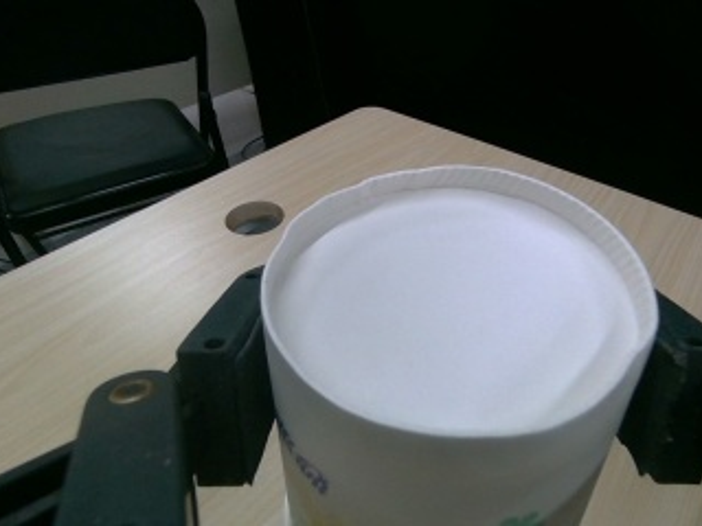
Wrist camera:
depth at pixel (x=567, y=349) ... 6.8 cm.
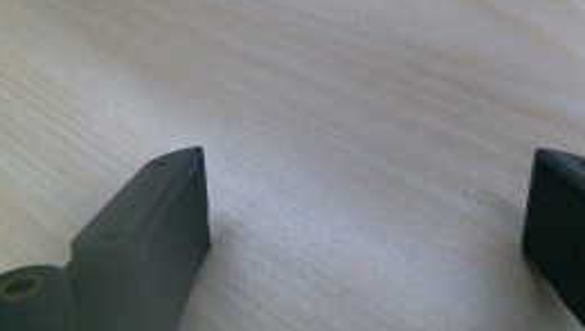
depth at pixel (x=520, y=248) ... 10.2 cm.
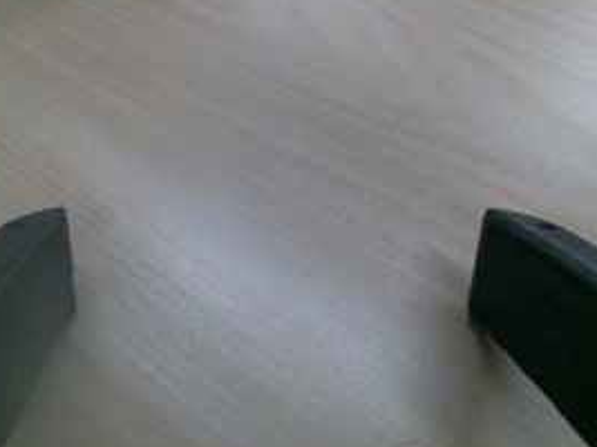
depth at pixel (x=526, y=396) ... 10.1 cm.
